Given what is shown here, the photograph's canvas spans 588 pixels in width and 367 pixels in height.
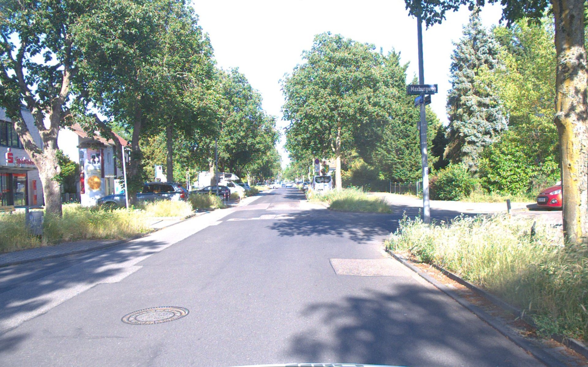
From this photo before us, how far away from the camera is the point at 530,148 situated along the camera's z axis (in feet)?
82.2

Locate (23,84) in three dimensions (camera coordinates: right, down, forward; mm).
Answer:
(-9414, -3126, 16911)

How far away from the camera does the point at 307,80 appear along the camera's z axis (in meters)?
34.3

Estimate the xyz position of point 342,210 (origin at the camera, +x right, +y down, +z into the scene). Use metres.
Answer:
(2.27, 1.47, 25.61)

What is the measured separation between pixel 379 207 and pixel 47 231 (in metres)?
15.2

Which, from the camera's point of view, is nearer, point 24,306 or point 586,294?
point 586,294

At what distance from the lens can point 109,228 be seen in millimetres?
15398

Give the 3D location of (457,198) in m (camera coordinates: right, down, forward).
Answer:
(8.62, 0.92, 26.91)

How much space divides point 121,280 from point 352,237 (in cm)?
704

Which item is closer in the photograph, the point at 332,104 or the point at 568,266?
the point at 568,266

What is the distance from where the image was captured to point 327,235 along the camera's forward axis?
46.5 feet

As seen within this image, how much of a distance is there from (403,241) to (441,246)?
2.00m

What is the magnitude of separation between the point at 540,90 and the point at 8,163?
35555 mm

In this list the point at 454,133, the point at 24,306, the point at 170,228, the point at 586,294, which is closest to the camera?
the point at 586,294

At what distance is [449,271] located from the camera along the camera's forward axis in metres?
8.06

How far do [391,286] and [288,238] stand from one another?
20.7ft

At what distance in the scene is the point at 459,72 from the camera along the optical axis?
44.6 m

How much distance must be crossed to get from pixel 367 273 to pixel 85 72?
39.3 ft

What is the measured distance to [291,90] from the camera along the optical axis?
33936mm

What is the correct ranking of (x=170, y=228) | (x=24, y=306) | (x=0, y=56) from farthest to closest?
(x=170, y=228), (x=0, y=56), (x=24, y=306)

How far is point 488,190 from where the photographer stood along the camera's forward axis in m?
27.5

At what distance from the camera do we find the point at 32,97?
1698 cm

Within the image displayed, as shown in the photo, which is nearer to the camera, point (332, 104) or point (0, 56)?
point (0, 56)
